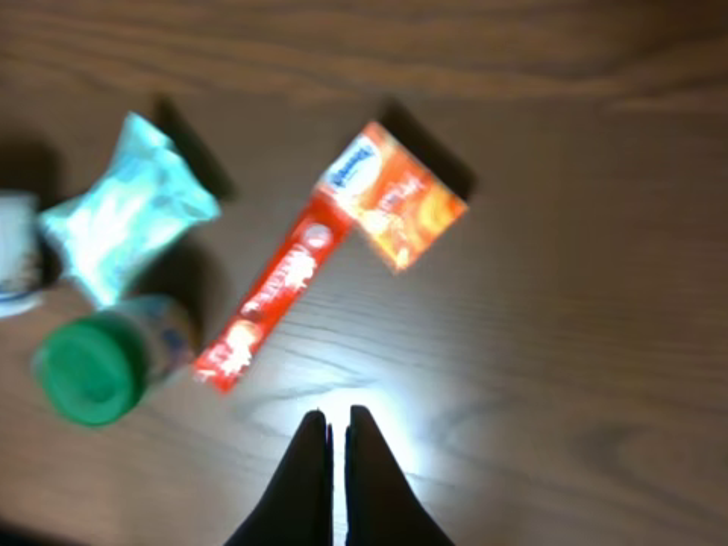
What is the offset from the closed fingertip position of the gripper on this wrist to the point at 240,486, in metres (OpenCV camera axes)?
(-0.087, 0.127, 0.273)

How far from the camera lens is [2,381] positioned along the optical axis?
398 mm

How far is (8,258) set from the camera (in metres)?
0.320

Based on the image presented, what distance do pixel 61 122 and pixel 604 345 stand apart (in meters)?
0.398

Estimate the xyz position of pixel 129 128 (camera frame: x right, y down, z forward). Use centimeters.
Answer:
(-15.2, -9.4, 30.8)

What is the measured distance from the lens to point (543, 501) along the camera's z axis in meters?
0.324

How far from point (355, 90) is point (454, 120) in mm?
63

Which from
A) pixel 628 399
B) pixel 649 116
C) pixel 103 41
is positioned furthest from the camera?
pixel 103 41

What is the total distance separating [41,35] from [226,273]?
0.720 ft

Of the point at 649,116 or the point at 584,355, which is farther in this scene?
the point at 584,355

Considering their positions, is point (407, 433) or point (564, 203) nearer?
point (564, 203)

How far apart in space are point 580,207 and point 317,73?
17.6 centimetres

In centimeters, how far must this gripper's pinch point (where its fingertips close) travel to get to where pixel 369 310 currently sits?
23.0

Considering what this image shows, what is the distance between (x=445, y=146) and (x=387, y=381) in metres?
0.155

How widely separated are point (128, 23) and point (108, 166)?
98mm

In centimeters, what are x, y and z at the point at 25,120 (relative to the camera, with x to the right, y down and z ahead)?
(-25.5, -11.5, 35.0)

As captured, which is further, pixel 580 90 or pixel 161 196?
pixel 161 196

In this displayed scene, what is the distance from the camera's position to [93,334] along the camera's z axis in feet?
0.891

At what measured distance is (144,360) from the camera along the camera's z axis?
0.284m

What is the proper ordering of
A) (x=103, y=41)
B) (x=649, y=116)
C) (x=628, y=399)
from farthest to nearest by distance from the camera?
(x=103, y=41)
(x=628, y=399)
(x=649, y=116)

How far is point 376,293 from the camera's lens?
0.321 metres

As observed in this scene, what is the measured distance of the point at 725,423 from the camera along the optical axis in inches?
11.63

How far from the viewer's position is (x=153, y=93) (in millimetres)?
327

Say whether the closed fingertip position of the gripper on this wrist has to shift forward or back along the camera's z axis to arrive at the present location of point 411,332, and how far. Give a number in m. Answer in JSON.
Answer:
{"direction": "forward", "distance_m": 0.227}

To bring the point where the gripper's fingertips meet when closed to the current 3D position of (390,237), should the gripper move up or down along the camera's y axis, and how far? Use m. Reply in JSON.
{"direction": "up", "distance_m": 0.055}

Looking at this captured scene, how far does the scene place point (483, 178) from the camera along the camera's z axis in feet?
0.975

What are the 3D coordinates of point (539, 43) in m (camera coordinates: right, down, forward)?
(0.097, -0.128, 0.279)
